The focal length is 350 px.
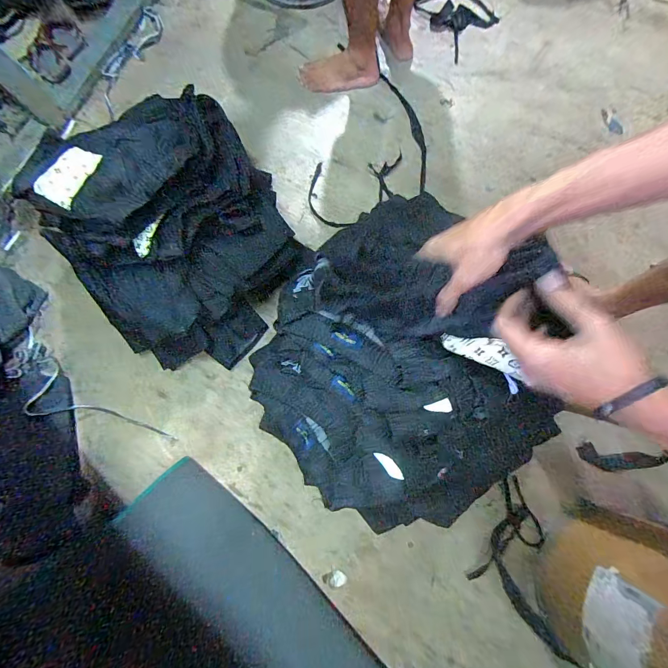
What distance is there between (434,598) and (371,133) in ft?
4.04

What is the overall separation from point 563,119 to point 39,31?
1592 millimetres

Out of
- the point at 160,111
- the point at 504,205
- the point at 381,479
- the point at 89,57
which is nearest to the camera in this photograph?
the point at 504,205

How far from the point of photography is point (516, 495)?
858 millimetres

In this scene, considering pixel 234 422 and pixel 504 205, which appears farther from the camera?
pixel 234 422

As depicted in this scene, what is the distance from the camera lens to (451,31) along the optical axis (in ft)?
3.56

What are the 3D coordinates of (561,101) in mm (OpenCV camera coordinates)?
(676, -693, 1039)

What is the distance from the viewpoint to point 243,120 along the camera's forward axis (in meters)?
1.02

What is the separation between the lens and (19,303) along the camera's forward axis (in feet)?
3.18

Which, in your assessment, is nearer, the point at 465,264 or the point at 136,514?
the point at 465,264

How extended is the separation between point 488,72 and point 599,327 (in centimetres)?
112.8

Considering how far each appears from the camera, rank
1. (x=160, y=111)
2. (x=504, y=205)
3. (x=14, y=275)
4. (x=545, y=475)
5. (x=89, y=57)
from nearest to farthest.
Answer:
1. (x=504, y=205)
2. (x=160, y=111)
3. (x=545, y=475)
4. (x=14, y=275)
5. (x=89, y=57)

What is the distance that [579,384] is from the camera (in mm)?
307

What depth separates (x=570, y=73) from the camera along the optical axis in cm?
103.9

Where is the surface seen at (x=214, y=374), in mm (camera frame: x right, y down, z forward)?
(-322, 108, 945)

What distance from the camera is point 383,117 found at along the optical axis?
104.9 cm

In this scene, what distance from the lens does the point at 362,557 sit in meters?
0.84

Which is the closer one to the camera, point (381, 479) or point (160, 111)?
point (381, 479)

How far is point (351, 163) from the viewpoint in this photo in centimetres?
103.2

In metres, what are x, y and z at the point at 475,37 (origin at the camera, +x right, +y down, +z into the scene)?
(0.440, -0.922, 1.087)

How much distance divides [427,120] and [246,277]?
0.74 metres

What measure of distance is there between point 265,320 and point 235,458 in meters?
0.36

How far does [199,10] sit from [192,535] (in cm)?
153.3
